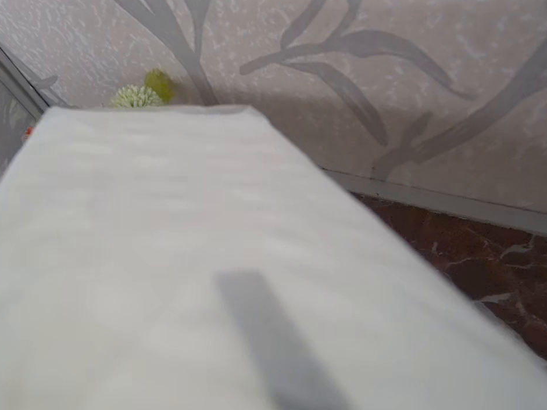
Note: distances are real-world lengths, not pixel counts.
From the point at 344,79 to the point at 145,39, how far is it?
23.1 cm

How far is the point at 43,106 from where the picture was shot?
2.158 ft

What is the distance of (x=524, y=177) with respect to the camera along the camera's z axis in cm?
43.8

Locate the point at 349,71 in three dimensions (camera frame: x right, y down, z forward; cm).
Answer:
(6.6, -11.8, 39.6)

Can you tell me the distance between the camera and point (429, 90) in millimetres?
389

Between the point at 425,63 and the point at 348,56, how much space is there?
6.1 cm

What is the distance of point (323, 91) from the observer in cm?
42.6

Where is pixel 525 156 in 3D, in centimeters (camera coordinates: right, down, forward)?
(21.6, -4.2, 41.7)

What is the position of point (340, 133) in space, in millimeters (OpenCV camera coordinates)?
(69, -76, 470)

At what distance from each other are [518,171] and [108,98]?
1.693 feet

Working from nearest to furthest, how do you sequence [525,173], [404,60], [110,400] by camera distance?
1. [110,400]
2. [404,60]
3. [525,173]

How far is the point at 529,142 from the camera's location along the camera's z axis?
0.403 metres

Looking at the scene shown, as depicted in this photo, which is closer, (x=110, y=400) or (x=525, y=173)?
(x=110, y=400)

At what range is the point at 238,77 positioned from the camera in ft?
1.475

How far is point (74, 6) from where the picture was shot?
1.411 feet

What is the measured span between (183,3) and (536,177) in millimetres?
366

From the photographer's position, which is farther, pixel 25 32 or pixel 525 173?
pixel 25 32

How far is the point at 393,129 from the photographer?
1.445 feet

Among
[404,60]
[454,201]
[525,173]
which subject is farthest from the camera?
[454,201]

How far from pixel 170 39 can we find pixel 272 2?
0.137m

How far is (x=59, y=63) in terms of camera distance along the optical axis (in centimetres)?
54.1

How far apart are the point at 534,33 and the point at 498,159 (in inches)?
5.12
